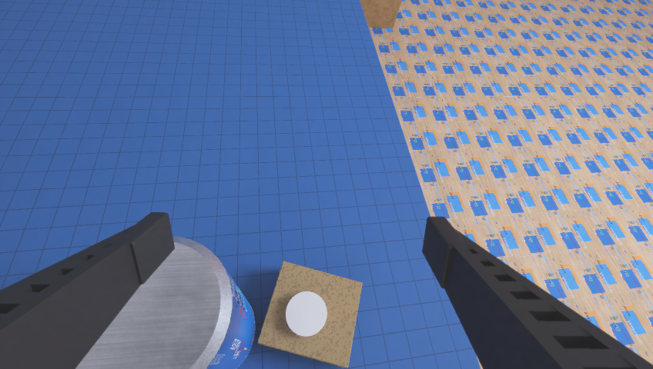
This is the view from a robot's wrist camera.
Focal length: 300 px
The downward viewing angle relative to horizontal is 59°.
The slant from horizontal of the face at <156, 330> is 0°.
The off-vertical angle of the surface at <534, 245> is 90°.
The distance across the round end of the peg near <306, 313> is 3 centimeters.
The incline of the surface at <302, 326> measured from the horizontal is 0°.
